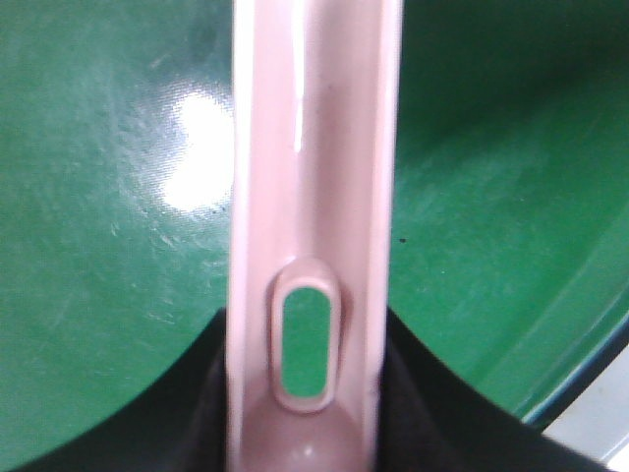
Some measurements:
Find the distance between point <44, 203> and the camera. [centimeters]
20.9 centimeters
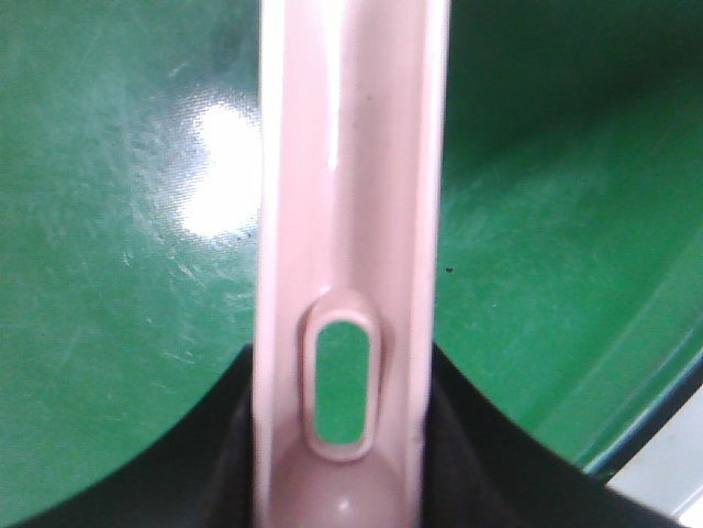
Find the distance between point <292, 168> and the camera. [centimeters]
10.6 centimeters
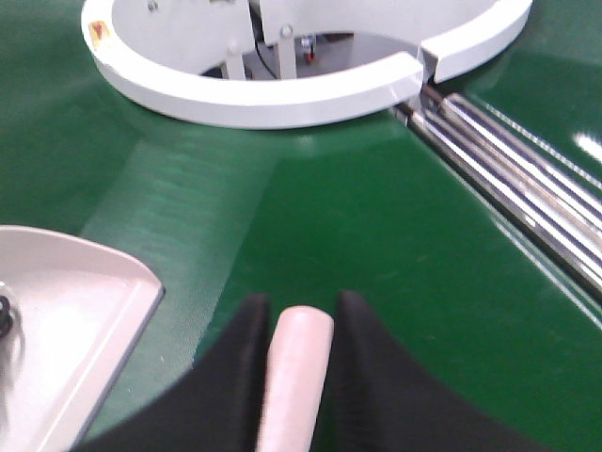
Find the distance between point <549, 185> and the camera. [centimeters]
44.0 centimeters
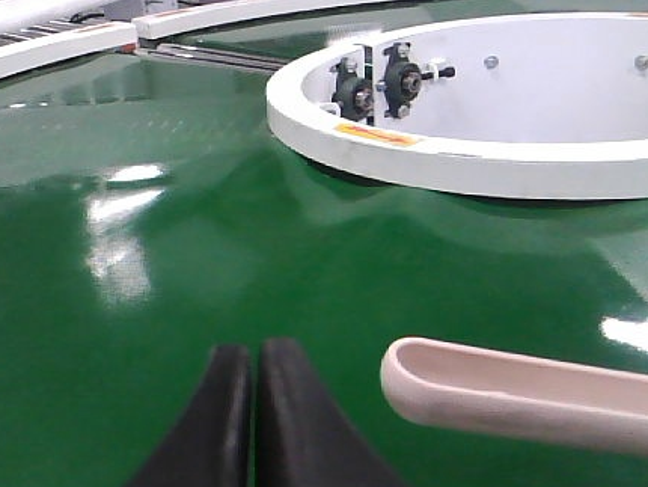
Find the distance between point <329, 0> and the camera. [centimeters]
154.6 centimeters
